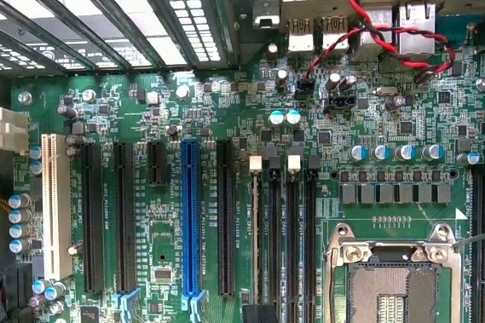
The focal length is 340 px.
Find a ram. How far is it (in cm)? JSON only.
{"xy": [255, 229], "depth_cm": 18.9}
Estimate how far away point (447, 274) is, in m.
0.190
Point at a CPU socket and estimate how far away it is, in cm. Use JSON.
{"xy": [391, 302], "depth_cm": 19.3}
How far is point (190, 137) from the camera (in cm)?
20.1
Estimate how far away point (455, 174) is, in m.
0.189
